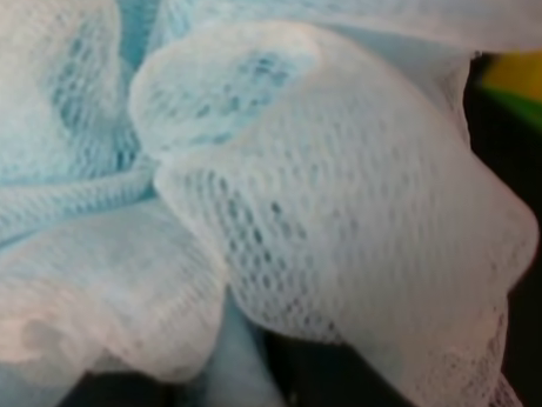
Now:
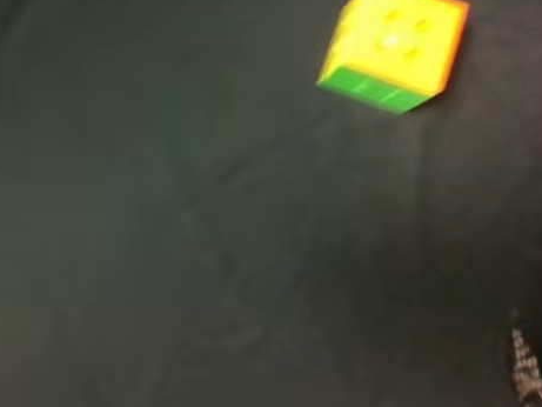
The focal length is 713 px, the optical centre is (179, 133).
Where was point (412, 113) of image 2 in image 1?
out of view
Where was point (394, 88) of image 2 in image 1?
out of view
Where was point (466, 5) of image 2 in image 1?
out of view
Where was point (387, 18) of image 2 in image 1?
out of view
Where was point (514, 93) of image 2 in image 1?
out of view
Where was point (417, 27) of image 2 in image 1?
out of view
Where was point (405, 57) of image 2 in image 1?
out of view
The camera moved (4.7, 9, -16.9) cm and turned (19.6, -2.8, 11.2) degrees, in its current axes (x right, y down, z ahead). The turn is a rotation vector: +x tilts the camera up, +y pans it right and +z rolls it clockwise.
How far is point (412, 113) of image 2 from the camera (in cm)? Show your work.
In image 1: out of view, so can't triangulate
Depth by eye ≈ 46.4 cm
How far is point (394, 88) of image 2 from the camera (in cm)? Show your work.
In image 1: out of view, so can't triangulate
Depth by eye ≈ 42.3 cm
